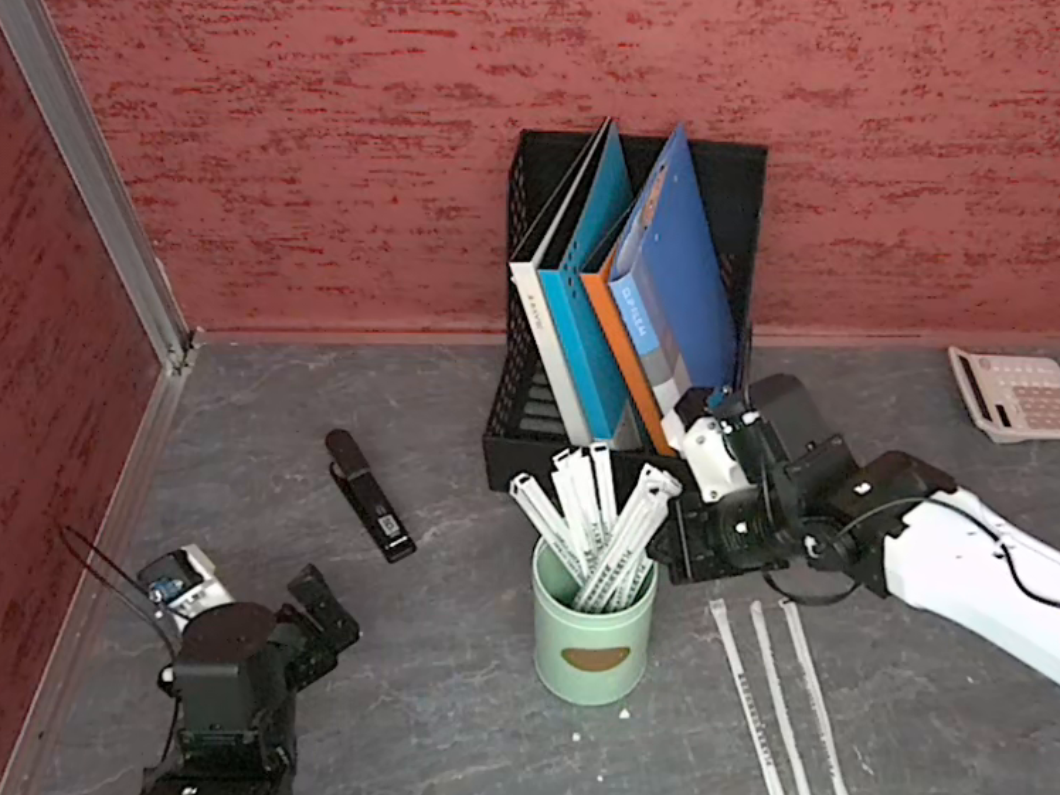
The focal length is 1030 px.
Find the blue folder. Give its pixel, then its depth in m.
(680, 302), 1.018 m
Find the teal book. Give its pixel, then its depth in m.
(567, 295), 0.879 m
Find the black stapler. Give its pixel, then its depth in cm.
(349, 469), 106.5 cm
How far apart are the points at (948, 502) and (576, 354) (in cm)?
42.2
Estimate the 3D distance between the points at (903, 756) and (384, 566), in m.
0.53
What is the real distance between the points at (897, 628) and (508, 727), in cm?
38.4
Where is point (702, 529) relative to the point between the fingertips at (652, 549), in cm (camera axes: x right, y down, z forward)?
3.4, -2.5, -9.4
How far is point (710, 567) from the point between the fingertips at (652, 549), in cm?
10.3
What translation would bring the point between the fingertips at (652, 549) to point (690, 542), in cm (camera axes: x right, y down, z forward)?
2.5, -1.6, -10.4
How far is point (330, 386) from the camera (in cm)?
119.4
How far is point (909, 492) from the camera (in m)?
0.62
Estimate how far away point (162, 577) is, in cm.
72.5
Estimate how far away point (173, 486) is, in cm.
112.3
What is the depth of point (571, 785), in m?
0.89
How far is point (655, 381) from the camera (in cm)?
94.0
